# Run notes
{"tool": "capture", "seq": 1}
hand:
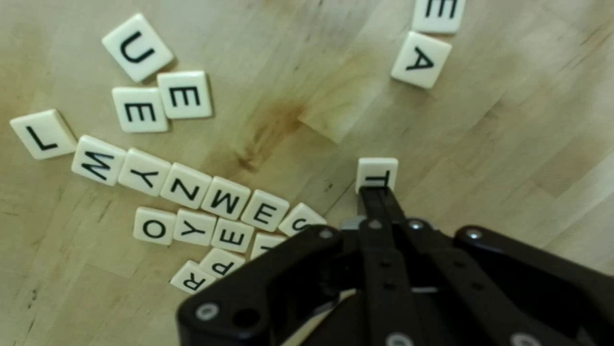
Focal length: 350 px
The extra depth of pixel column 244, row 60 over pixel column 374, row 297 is 6 cm.
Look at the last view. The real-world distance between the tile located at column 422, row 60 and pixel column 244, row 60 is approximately 7 cm.
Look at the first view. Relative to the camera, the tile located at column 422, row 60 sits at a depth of 14 cm.
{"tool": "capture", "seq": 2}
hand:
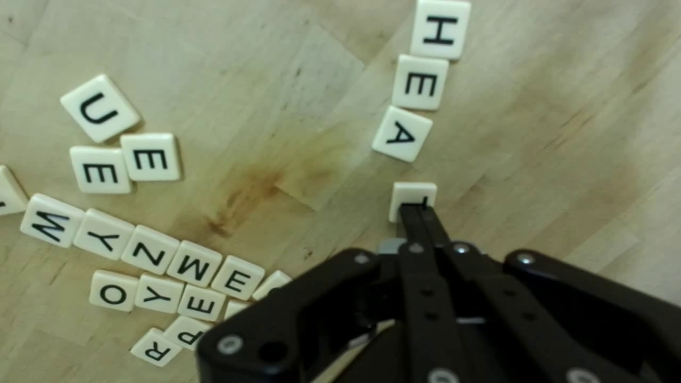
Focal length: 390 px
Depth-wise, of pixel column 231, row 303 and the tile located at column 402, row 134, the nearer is the tile located at column 402, row 134.
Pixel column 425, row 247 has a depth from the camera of 13 cm.
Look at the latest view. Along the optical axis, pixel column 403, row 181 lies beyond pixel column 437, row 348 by 9 cm.
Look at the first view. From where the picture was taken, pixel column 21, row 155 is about 15 cm away.
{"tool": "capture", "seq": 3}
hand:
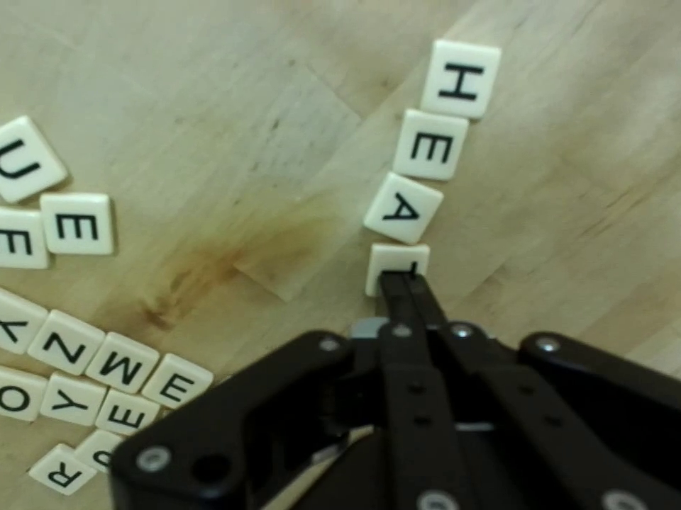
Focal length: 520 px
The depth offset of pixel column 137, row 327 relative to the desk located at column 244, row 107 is 3 cm.
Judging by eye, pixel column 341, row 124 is 15 cm from the camera.
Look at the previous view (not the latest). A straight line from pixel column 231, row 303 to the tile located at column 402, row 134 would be 11 cm long.
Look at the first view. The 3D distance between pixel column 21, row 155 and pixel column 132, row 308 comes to 10 cm.
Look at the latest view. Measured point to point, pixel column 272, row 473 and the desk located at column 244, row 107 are 9 cm apart.
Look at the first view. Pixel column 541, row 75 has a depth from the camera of 15 cm.
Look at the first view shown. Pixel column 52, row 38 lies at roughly 13 cm from the camera.
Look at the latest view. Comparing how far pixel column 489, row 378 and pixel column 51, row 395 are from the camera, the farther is pixel column 51, row 395.
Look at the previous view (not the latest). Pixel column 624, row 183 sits 18 cm from the camera.
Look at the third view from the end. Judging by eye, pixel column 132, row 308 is 21 cm from the camera.
